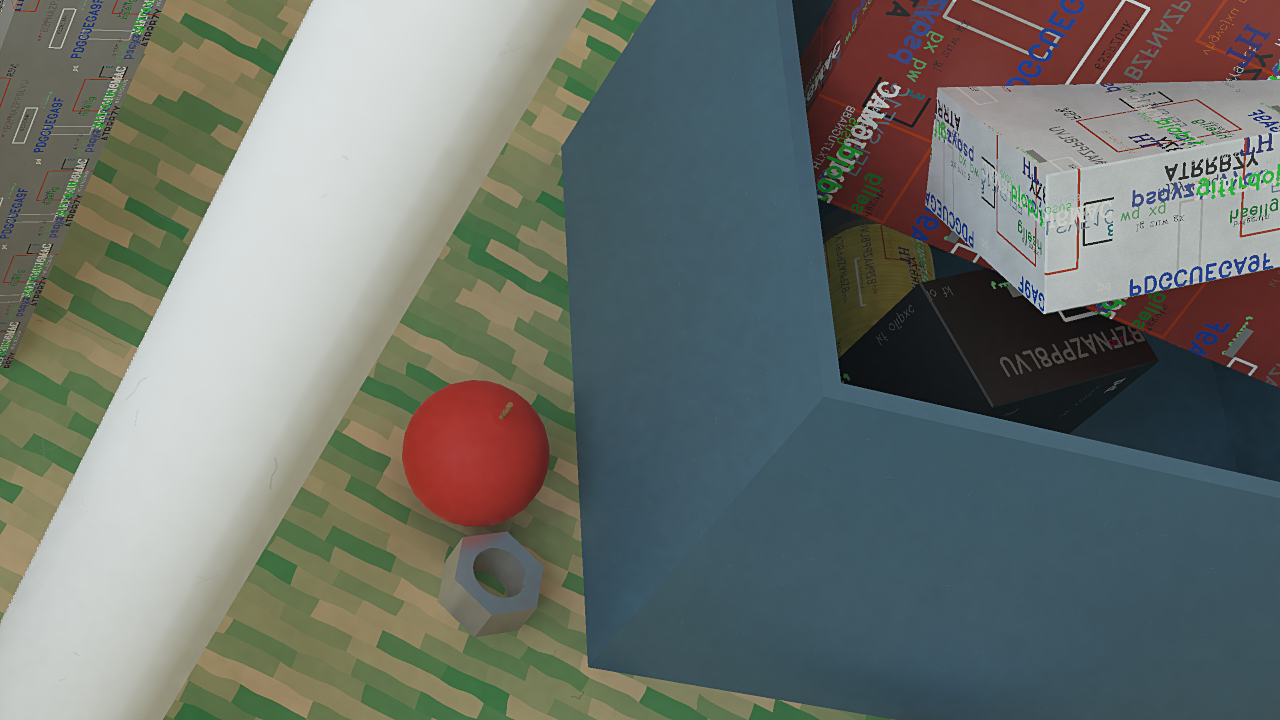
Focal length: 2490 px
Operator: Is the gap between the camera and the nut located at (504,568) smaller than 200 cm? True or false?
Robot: true
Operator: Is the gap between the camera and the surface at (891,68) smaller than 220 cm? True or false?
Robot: true
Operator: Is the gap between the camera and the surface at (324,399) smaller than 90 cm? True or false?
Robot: true
